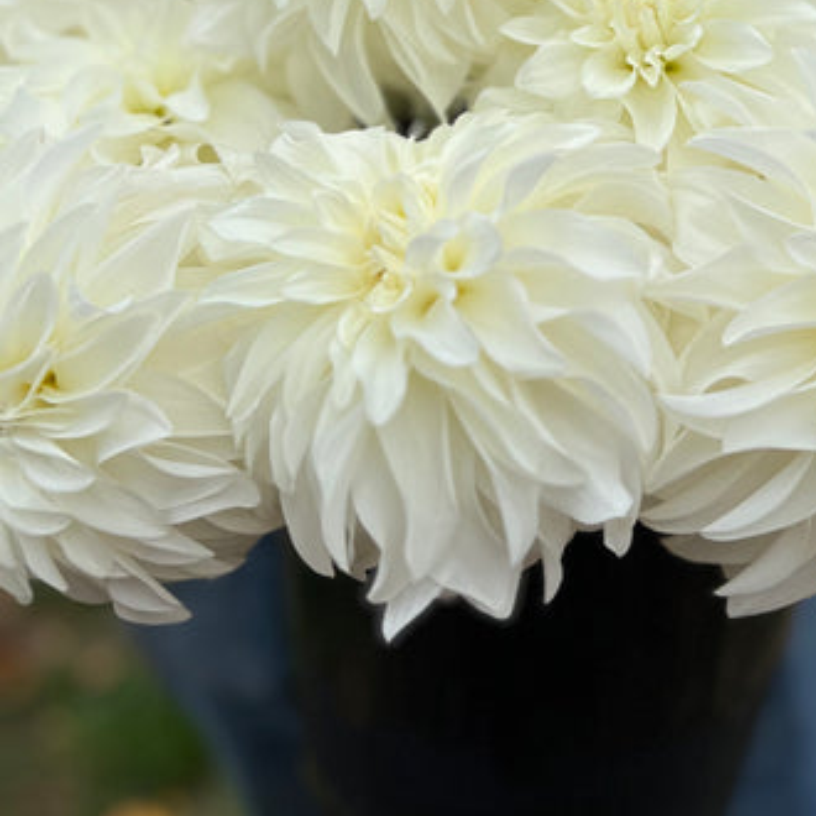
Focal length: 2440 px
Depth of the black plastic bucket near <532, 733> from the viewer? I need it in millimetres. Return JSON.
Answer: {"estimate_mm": 1139}
